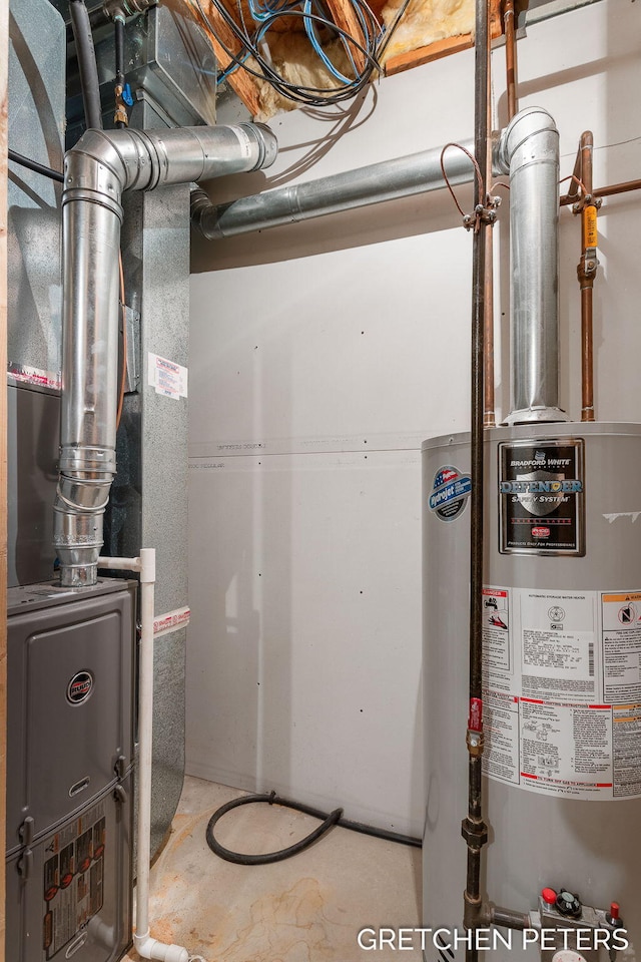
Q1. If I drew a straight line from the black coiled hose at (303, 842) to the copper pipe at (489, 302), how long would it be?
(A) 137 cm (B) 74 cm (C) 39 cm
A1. (A)

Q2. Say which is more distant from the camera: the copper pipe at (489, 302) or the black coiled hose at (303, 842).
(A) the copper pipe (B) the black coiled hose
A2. (B)

